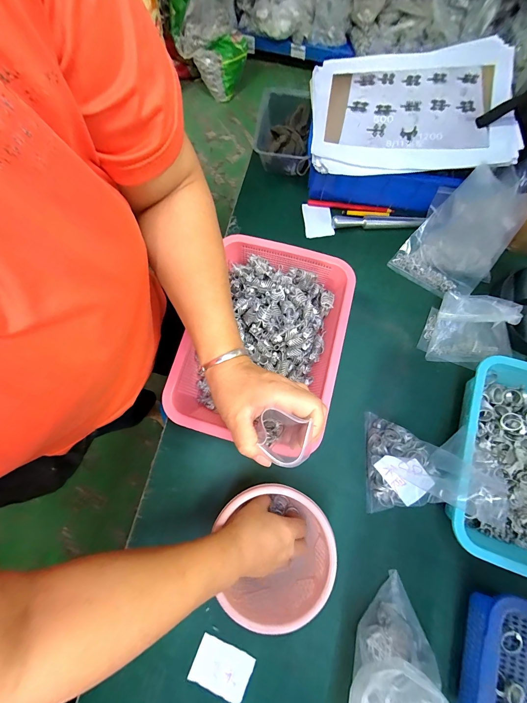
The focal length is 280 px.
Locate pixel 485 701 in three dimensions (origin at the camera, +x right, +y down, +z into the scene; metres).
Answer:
(0.248, 0.391, 0.312)

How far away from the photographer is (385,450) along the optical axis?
0.417m

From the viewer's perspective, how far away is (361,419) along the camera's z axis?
45.9 cm

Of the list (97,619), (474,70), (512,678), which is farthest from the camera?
(474,70)

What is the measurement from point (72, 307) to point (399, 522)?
49.8cm

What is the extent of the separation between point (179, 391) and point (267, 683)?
0.408m

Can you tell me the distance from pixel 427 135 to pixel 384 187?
8.8cm

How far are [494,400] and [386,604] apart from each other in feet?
1.087

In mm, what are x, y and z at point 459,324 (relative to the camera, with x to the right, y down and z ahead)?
(312, -43, 444)

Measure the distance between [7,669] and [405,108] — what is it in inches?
30.27

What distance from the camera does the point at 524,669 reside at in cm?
36.8

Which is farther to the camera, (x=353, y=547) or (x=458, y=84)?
(x=458, y=84)

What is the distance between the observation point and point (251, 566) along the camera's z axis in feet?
1.041

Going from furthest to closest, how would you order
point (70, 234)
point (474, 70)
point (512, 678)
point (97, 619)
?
1. point (474, 70)
2. point (512, 678)
3. point (97, 619)
4. point (70, 234)

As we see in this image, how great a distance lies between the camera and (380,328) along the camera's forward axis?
1.607 feet

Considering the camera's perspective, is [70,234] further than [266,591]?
No

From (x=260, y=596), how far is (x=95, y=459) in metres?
1.034

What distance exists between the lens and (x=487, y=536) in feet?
1.277

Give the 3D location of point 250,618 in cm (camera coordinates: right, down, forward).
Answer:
(-1.4, 30.7, 32.2)

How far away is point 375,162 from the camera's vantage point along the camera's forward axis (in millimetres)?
454

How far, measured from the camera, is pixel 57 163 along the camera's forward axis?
0.143 m

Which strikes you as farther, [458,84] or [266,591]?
[458,84]

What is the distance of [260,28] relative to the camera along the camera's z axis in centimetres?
176.3
